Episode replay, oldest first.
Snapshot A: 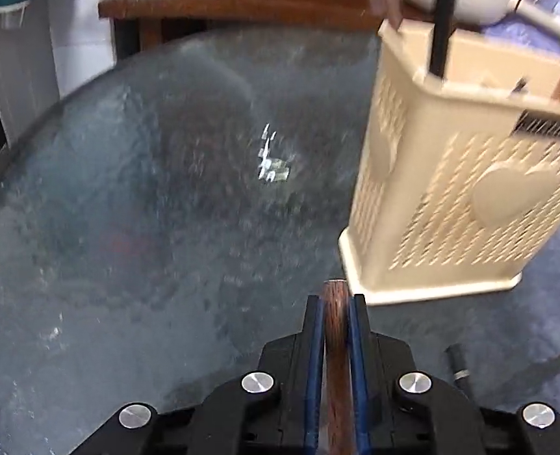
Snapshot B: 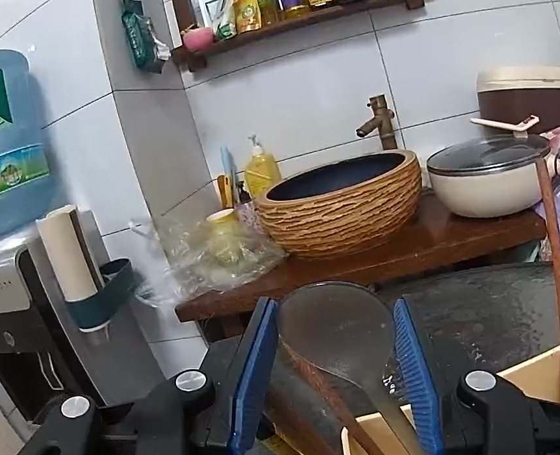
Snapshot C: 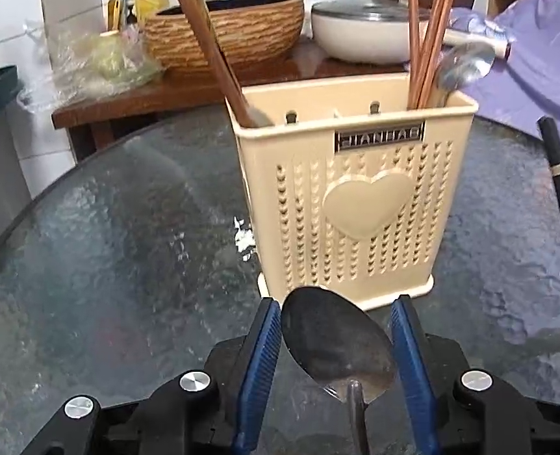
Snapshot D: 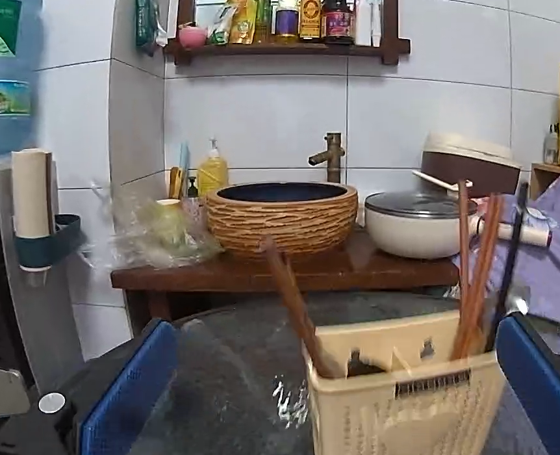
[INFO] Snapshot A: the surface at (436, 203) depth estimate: 182 mm
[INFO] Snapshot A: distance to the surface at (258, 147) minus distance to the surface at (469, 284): 101 mm
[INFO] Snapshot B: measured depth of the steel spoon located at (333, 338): 124 mm
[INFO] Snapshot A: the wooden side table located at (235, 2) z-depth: 655 mm
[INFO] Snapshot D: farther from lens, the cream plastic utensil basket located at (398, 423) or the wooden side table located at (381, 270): the wooden side table
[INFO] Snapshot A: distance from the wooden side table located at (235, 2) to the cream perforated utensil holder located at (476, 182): 648 mm
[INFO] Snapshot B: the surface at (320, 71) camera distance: 1086 mm
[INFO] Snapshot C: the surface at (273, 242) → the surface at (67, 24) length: 924 mm
